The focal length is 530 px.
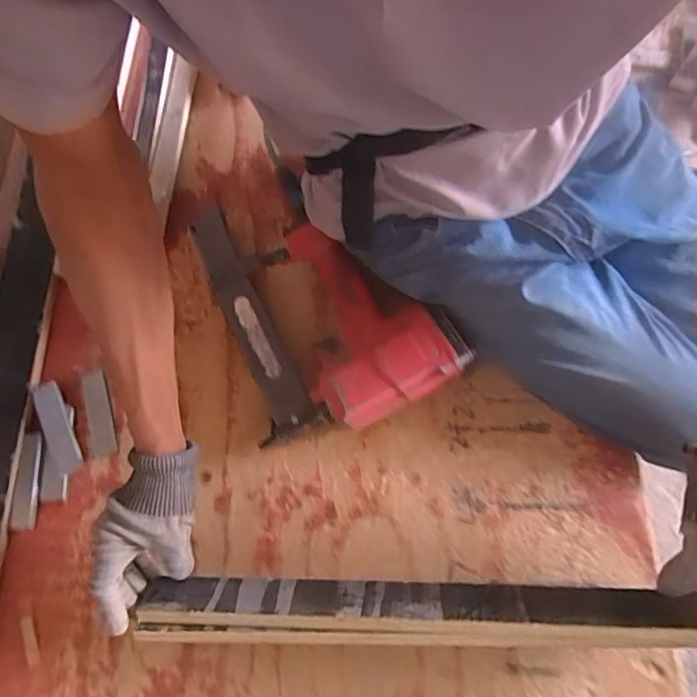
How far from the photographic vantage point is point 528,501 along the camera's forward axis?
1.834 feet

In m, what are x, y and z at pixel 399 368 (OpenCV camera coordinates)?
(0.052, 0.020, 0.541)

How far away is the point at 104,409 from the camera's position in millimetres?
630

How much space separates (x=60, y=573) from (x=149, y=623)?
156 millimetres

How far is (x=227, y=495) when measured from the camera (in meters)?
0.59

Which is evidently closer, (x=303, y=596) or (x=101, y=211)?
(x=101, y=211)

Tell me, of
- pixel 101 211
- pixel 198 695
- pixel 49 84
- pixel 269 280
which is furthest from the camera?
pixel 269 280

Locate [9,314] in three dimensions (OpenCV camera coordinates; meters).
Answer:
(-0.446, -0.044, 0.703)

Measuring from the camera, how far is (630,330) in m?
0.53

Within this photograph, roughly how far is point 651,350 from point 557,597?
0.816 feet

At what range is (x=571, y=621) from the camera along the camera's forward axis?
44.9 centimetres

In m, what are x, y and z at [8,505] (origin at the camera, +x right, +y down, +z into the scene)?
(-0.380, 0.176, 0.598)

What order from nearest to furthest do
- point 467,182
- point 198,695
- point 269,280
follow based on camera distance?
point 467,182 < point 198,695 < point 269,280

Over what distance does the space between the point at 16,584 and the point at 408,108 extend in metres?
0.62

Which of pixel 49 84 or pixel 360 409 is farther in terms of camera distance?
pixel 360 409

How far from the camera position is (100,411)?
630 mm

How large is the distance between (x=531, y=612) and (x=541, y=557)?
95mm

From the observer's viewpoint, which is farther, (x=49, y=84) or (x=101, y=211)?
(x=101, y=211)

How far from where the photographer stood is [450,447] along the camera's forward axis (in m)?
0.58

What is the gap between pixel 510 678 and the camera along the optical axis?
1.662 feet

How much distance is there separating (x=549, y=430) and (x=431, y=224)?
10.30 inches

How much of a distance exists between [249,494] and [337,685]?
0.671ft

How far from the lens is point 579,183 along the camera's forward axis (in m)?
0.53
